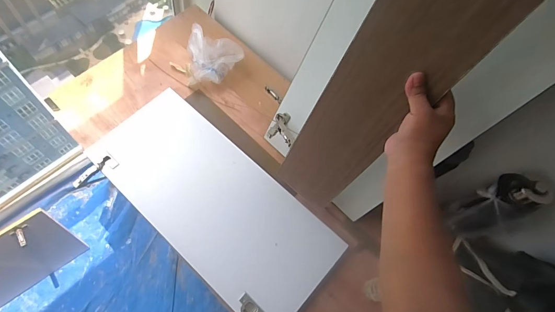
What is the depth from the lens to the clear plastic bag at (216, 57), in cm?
93.8
